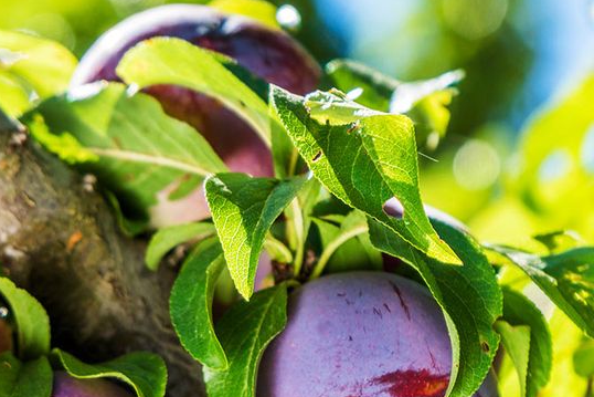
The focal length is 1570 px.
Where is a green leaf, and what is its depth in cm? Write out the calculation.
Location: (456, 304)
Edges: (434, 220), (478, 386)
Size in pixels = √((478 − 434)² + (386 − 220)²) = 172 px
Actual size ≈ 3.6 cm
Distance = focal length × actual size ÷ size in pixels = 1570 × 3.6 ÷ 172 = 32.9 cm
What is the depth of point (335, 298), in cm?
35.6
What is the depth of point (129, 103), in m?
0.388
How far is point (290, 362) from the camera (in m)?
0.352
